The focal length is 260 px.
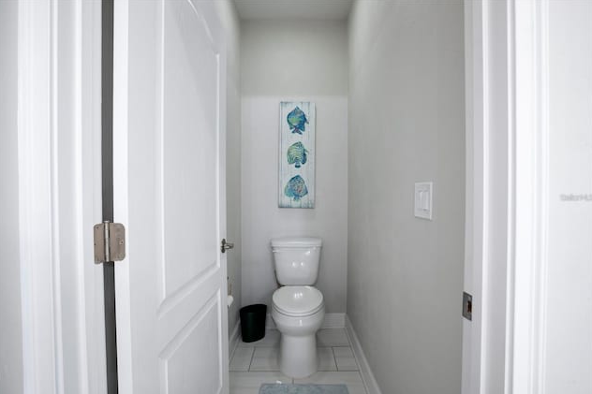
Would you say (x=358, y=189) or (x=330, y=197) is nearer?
(x=358, y=189)

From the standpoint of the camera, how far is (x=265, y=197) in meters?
2.26

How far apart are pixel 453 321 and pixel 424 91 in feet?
2.46

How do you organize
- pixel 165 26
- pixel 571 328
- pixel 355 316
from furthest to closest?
pixel 355 316, pixel 165 26, pixel 571 328

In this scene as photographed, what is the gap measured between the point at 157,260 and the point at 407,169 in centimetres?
94

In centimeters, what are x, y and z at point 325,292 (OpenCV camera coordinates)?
(26, 84, 229)

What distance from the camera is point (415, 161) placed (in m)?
0.99

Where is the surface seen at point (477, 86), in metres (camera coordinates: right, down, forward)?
(0.32, -0.20, 0.47)

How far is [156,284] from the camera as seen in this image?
2.27 ft

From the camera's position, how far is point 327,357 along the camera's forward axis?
1.83 meters

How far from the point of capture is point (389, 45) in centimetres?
125

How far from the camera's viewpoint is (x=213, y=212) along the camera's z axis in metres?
1.10

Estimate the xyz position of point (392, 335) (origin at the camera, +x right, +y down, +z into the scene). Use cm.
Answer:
(44, 64, 120)

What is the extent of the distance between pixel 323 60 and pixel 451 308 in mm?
2122

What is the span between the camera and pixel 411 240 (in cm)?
102

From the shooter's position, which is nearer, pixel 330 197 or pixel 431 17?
pixel 431 17

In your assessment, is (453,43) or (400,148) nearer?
(453,43)

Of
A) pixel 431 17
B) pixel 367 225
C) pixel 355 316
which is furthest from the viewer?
pixel 355 316

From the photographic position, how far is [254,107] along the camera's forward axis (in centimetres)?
225

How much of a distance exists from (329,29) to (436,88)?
1.78 m

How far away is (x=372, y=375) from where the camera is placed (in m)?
1.45

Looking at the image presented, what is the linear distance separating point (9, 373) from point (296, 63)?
236 cm

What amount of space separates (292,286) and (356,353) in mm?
626
